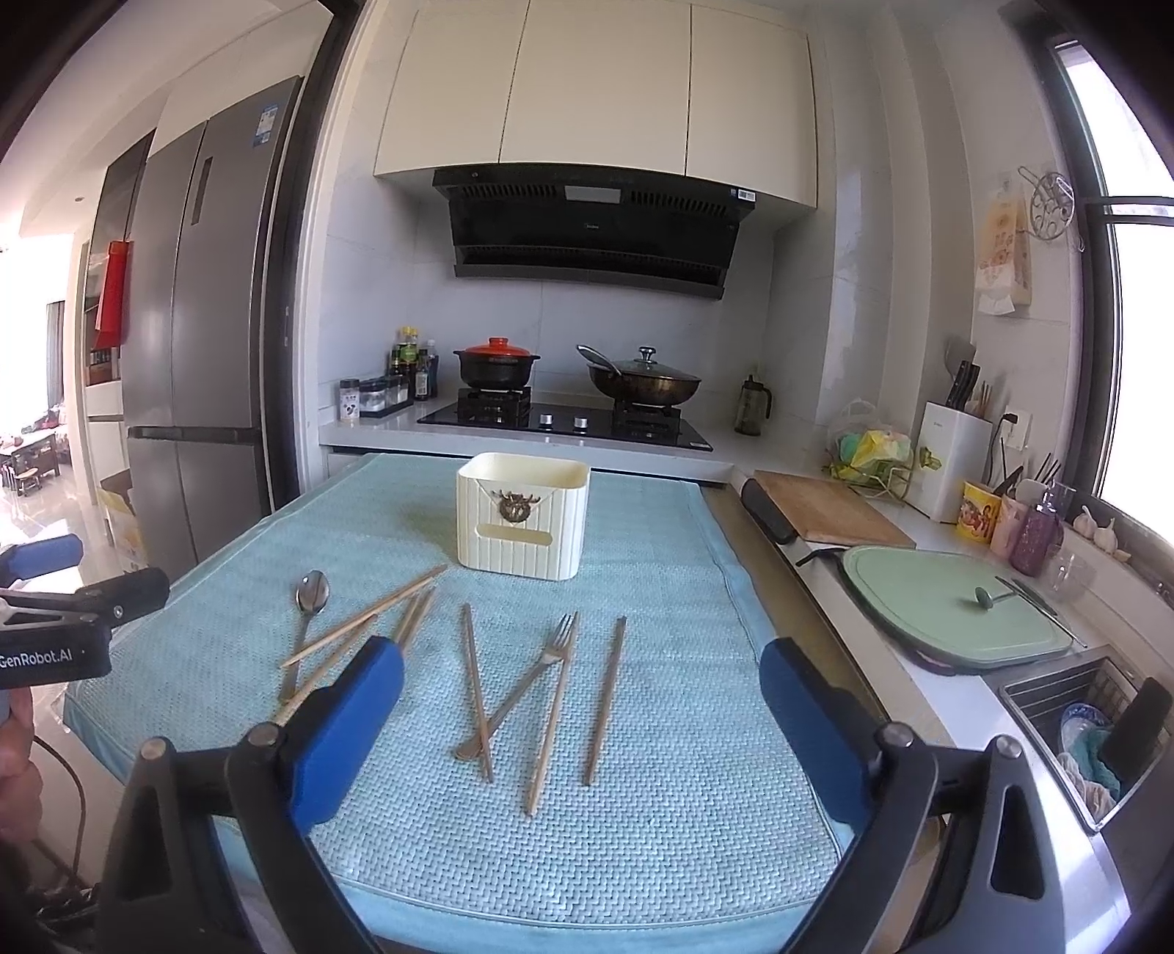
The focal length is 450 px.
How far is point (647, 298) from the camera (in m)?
1.40
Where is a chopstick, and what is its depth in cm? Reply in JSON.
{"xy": [621, 624], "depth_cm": 49.9}
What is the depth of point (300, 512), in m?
0.68
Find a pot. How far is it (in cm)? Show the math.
Position in the image: (499, 365)
Edges: (459, 363), (533, 363)
Span in the image = 533 − 459 = 74 px
Real span ≈ 21.0 cm
Depth = focal length × real span / span in the image = 450 × 21.0 / 74 = 127.7 cm
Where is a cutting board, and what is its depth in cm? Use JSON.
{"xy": [825, 511], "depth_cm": 67.4}
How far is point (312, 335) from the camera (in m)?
0.91
